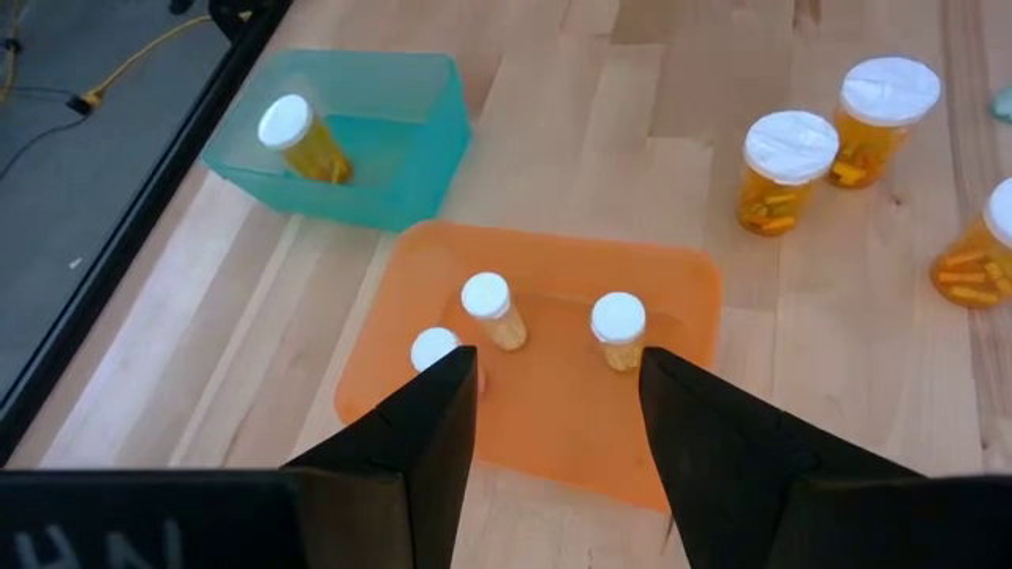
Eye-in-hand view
> Turn the image a quarter turn anticlockwise: which of the bottle at [792, 141] or the round white cap at [620, 313] is then nearer the right-hand edge?
the round white cap
> Does moving the bottle at [792, 141] to the image centre require decreasing its x-coordinate?
yes
> Which direction should the round white cap at [620, 313] be nudged, left or right, to bring it sideways toward the bottle at [792, 141] in the picture?
right
> Scanning upward from the bottom edge of the image, which of the round white cap at [620, 313] or the bottle at [792, 141] do you hit last?
the bottle
> With a single light equally far from each, which of the bottle at [792, 141] or the teal bin at [385, 97] would shade a bigger patch of the surface behind it?
the teal bin
> When sorting by increasing size, is it an error if the round white cap at [620, 313] comes later than the teal bin at [385, 97]?
yes
